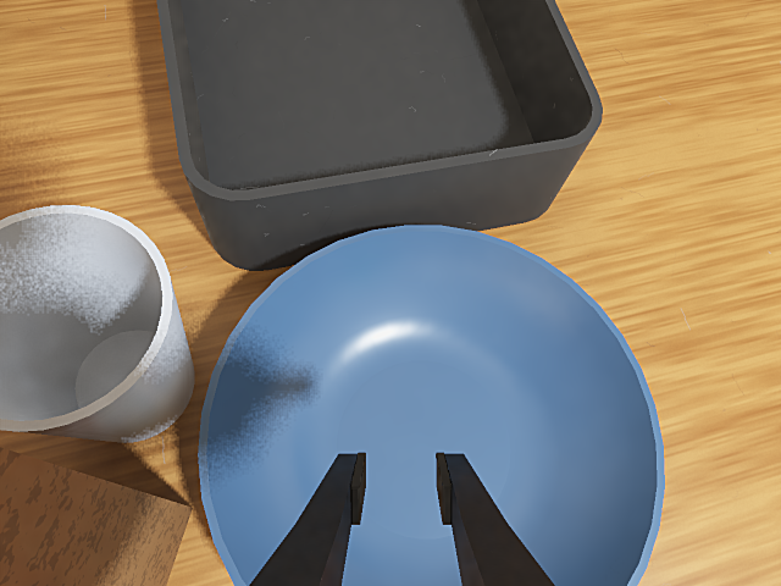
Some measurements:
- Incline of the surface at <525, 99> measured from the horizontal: 89°
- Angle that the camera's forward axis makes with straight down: 24°
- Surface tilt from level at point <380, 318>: 36°
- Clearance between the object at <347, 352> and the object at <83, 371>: 1.1 cm
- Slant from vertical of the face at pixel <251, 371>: 38°
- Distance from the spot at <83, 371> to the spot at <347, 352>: 11.2 cm
